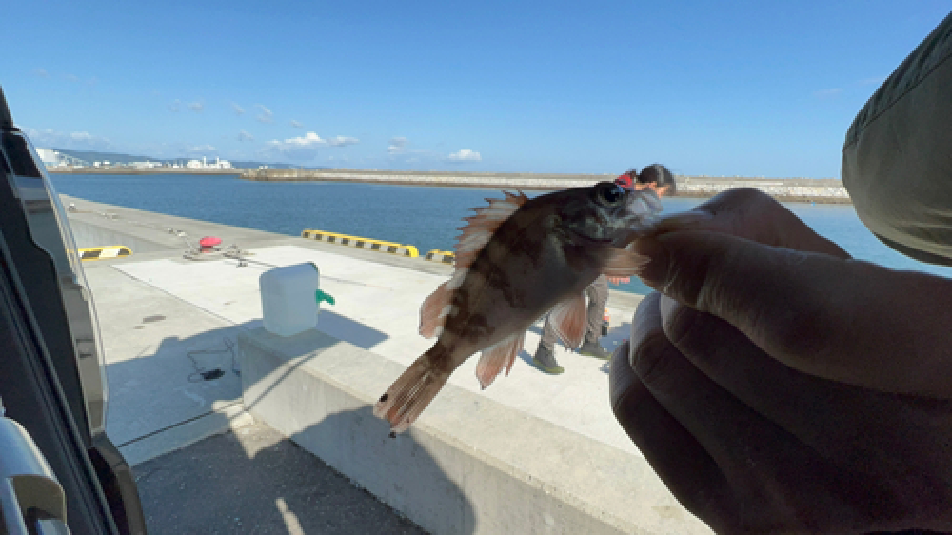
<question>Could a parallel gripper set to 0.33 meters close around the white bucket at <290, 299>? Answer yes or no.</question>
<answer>Yes</answer>
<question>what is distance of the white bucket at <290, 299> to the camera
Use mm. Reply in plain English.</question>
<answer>From the viewpoint of this photo, the white bucket at <290, 299> is 2404 millimeters away.</answer>
